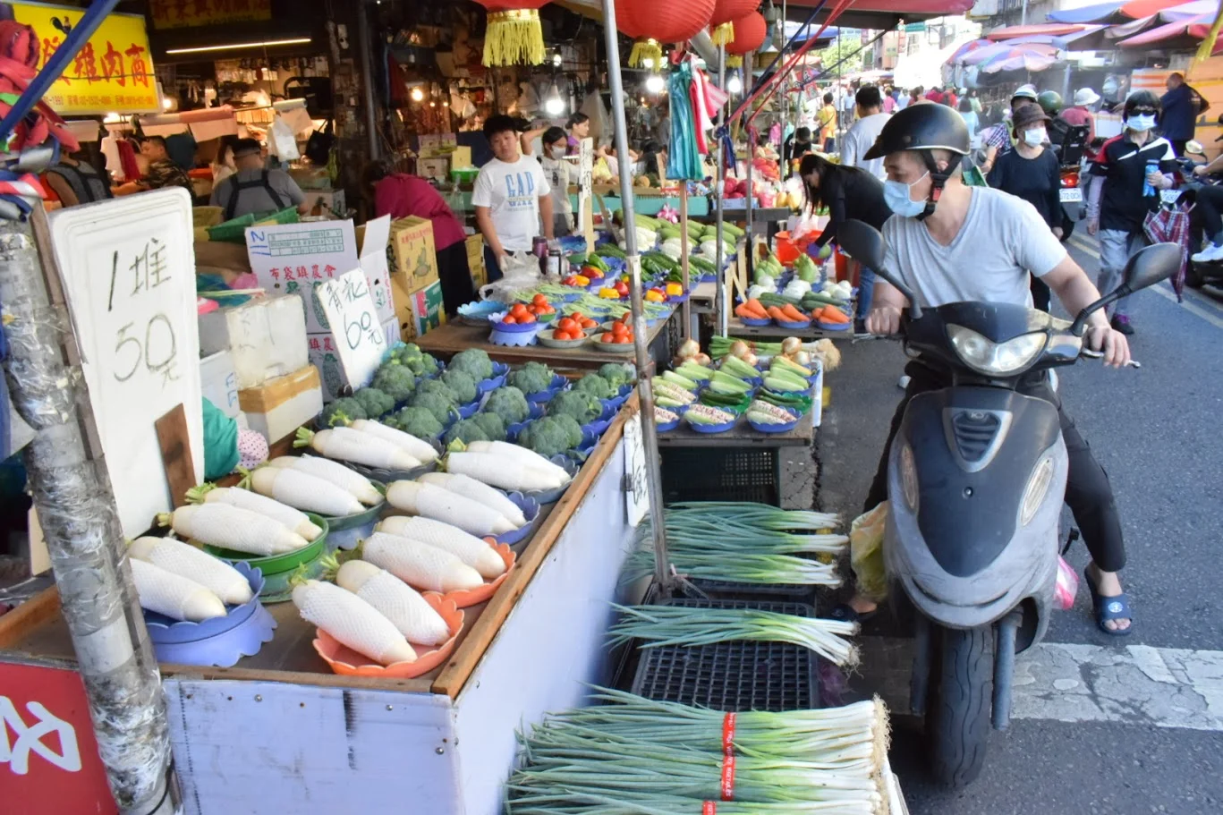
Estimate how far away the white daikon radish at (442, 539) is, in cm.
224.0
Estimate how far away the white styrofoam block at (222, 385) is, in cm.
280.9
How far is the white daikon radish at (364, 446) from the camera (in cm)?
271.1
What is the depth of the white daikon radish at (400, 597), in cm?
198.3
